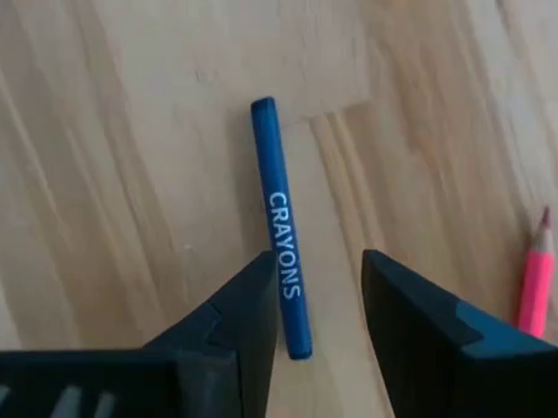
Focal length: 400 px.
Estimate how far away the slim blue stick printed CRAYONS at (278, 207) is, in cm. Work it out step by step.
True size ≈ 7.7 cm
Endpoints: (262, 99), (301, 359)
Size in the image = √((301 - 262)² + (359 - 99)²) = 263 px
Depth = focal length · true size / size in the image = 400 · 7.7 / 263 = 11.7 cm
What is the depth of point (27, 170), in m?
0.119
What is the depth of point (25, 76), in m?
0.119
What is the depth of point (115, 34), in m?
0.121
